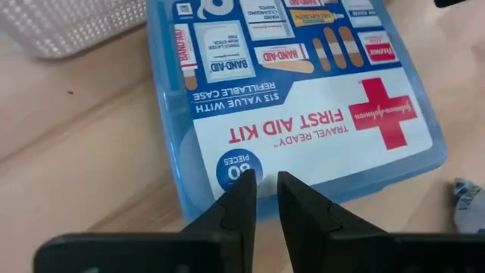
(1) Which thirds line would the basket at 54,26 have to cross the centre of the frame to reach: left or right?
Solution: right
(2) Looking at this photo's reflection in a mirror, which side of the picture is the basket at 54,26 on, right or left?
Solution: right
